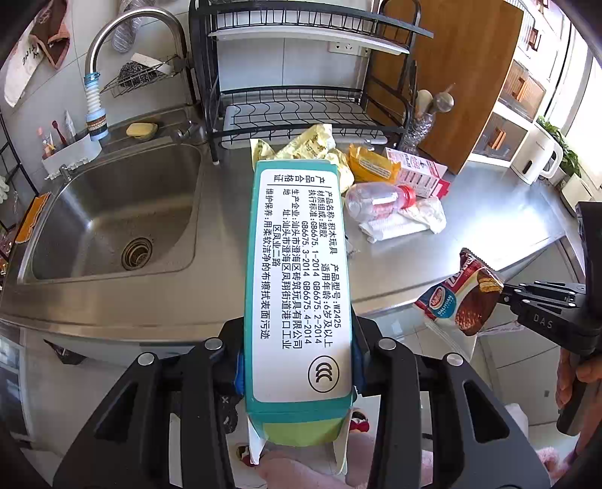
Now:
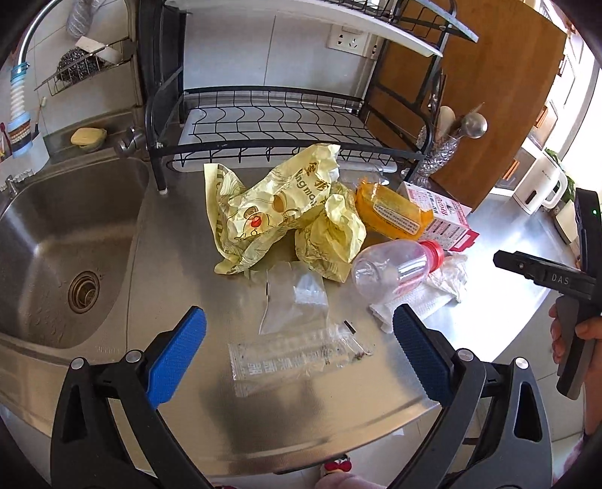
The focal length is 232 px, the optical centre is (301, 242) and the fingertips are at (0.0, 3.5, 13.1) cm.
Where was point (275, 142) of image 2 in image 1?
[293, 126]
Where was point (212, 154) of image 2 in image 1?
[251, 135]
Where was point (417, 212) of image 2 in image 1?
[390, 164]
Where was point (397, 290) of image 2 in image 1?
[374, 212]
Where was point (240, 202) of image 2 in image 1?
[273, 158]
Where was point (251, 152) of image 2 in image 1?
[277, 133]
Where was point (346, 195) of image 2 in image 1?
[340, 155]
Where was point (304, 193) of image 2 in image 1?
[311, 153]
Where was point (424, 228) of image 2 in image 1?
[395, 174]
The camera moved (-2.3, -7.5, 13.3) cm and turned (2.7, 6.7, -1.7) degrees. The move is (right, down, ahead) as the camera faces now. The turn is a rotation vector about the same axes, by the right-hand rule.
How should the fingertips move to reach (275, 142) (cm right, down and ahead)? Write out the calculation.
Match in image 1: (293, 126)
Lens distortion: small
Corrected for the turn = (293, 126) rotated by (-2.7, -6.7, 1.7) degrees = (269, 138)
Parallax in x = 269 - 275 = -6 px, too small to triangulate
Depth ~ 25.6 cm
Right of the camera ~ -3.0 cm
Down from the camera ~ -11.8 cm
From the fingertips = (right, down, depth) - fingertips = (-3.0, -11.8, 25.6) - (0.0, 3.5, 13.1) = (-3.0, -15.3, 12.5) cm
Between the fingers? no
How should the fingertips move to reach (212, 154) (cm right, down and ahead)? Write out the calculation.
Match in image 1: (251, 135)
Lens distortion: too large to triangulate
Depth ~ 27.7 cm
Right of the camera ~ -11.8 cm
Down from the camera ~ -11.7 cm
From the fingertips = (right, down, depth) - fingertips = (-11.8, -11.7, 27.7) - (0.0, 3.5, 13.1) = (-11.8, -15.2, 14.6) cm
Between the fingers? no
